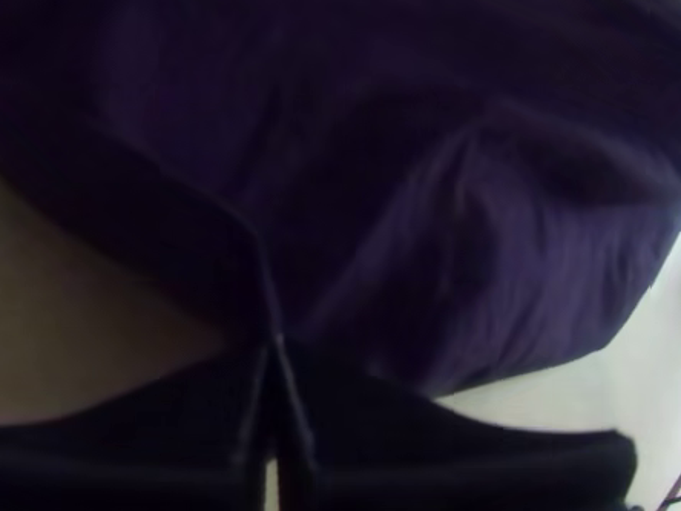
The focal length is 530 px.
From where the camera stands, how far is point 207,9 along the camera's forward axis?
0.166 metres

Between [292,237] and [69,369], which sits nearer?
[69,369]

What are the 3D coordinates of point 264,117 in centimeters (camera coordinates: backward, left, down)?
(-17.4, 2.5, -4.7)

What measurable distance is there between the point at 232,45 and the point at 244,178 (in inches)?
1.92

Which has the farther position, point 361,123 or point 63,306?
point 361,123

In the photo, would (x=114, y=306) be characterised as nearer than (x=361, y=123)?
Yes

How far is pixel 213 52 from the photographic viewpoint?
167mm

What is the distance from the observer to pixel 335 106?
0.613 ft

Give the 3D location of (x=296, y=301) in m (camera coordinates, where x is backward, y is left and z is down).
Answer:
(-0.163, 0.013, 0.014)

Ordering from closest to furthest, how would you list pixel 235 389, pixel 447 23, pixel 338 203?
pixel 235 389 < pixel 338 203 < pixel 447 23

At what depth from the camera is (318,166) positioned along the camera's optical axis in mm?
179

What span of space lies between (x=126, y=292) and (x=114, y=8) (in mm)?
92

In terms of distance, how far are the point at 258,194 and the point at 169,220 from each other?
3.2 centimetres

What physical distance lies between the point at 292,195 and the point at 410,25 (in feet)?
0.317

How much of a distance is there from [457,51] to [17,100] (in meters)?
0.177

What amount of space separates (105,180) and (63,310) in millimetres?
42

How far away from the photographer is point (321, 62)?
187 mm

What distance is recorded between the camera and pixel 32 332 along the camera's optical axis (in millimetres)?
137

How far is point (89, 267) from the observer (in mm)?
147

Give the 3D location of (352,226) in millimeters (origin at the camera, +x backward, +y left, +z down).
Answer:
(-174, -4, -9)

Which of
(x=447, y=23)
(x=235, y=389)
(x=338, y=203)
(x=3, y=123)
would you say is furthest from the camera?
(x=447, y=23)

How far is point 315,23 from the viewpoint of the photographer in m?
0.188

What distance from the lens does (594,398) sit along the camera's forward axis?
27.3 centimetres
